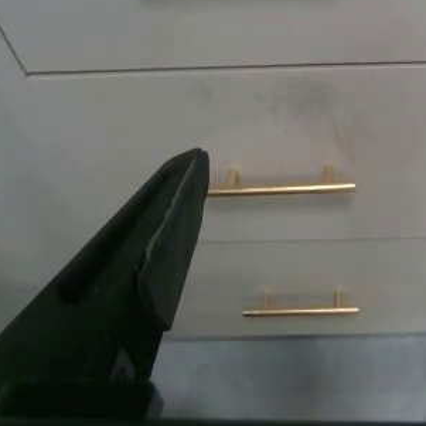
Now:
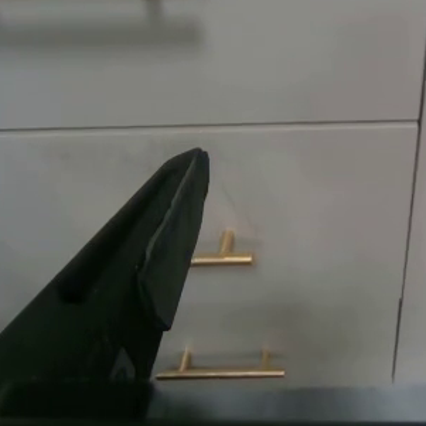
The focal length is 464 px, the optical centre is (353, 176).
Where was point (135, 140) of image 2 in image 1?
[267, 78]
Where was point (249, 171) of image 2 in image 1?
[358, 108]
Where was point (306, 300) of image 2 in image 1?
[384, 238]
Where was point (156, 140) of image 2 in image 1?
[285, 78]
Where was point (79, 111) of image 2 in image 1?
[227, 50]
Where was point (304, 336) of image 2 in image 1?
[376, 276]
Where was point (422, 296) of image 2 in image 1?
out of view
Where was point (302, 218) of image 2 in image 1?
[394, 154]
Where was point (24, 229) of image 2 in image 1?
[155, 165]
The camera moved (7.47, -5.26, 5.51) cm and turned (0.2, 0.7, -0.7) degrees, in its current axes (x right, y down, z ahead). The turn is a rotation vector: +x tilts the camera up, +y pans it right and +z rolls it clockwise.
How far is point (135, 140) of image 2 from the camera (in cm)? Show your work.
Match in image 1: (267, 78)
Lens distortion: small
With the camera's turn undone = (267, 78) rotated by (-0.2, -0.7, 0.7) degrees = (262, 78)
Disparity in x = 262 - 135 = 127 px
Pixels from centre = 262 - 353 = -91 px
Depth = (focal length · move right - pixels from centre · move ahead) / disparity = (464 · 7.47 - (-91) · 5.51) / 127 = (3466.08 - (-501.41)) / 127 = 3967.49 / 127 = 31.2 cm
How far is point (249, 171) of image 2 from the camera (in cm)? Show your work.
Match in image 1: (358, 108)
Lens distortion: small
With the camera's turn undone = (358, 108) rotated by (-0.2, -0.7, 0.7) degrees = (353, 110)
Disparity in x = 353 - 249 = 104 px
Pixels from centre = 353 - 353 = 0 px
Depth = (focal length · move right - pixels from centre · move ahead) / disparity = (464 · 7.47 - 0 · 5.51) / 104 = (3466.08 - 0) / 104 = 3466.08 / 104 = 33.3 cm
